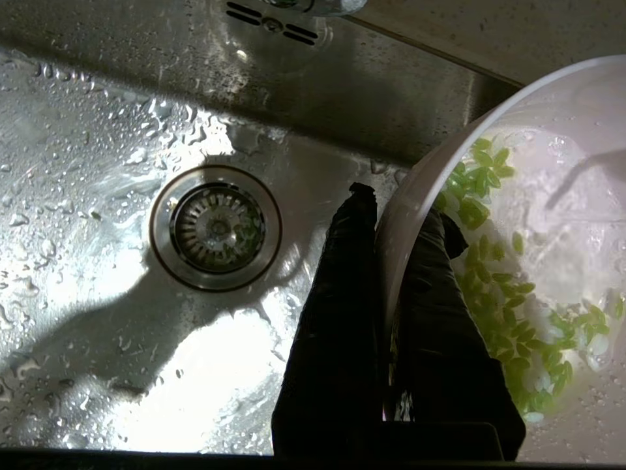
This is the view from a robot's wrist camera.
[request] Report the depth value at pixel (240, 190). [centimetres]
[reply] approximately 43.4 cm
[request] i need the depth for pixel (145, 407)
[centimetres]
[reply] approximately 40.9 cm
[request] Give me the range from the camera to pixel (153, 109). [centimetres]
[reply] approximately 41.4 cm
